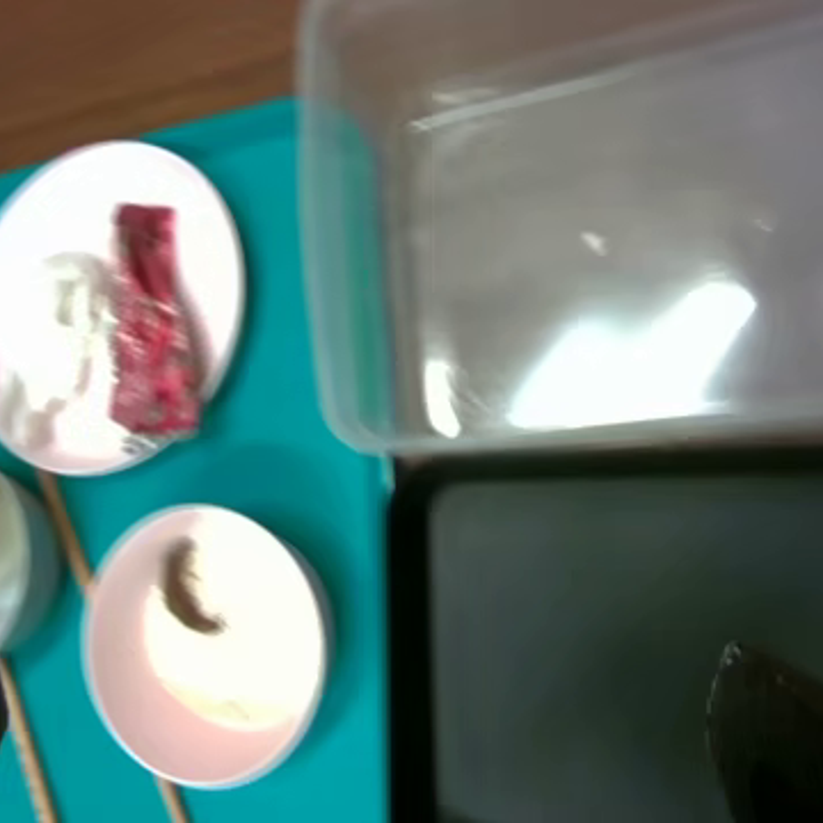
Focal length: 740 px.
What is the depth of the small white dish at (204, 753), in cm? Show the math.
Actual size ≈ 11.7 cm
Opposite edges: (171, 779), (237, 515)
Size in the image = √((237 − 171)² + (779 − 515)²) = 272 px
Depth = focal length × actual size ÷ size in the image = 740 × 11.7 ÷ 272 = 31.8 cm
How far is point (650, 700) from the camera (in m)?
0.301
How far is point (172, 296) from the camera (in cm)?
38.8
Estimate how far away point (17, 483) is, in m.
0.401
